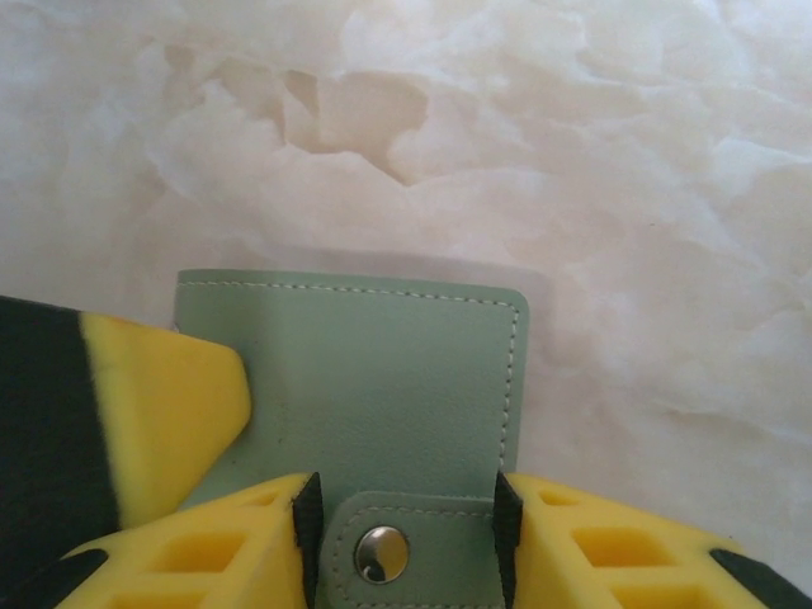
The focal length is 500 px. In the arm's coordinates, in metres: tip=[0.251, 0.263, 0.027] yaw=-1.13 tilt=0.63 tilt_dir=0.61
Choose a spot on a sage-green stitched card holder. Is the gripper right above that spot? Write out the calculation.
Sage-green stitched card holder: at (368, 381)
Going straight down, the gripper lands at: (412, 493)
Gap right in the image: about -0.009 m
Gap up in the image: about 0.022 m
Image right, in the arm's axes = (cos(yaw), sin(yaw)) = (cos(-1.13), sin(-1.13)) = (0.427, -0.904)
Image up, in the arm's axes = (-sin(yaw), cos(yaw)) = (0.904, 0.427)
Move = gap right * image right + gap up * image up = -0.009 * (0.427, -0.904) + 0.022 * (0.904, 0.427) = (0.016, 0.018) m
Target = tip + move = (0.251, 0.263) + (0.016, 0.018) = (0.267, 0.281) m
Length of the move = sqrt(0.016^2 + 0.018^2) = 0.024 m
Lined up (within 0.02 m)? 0.024 >= 0.02, so no
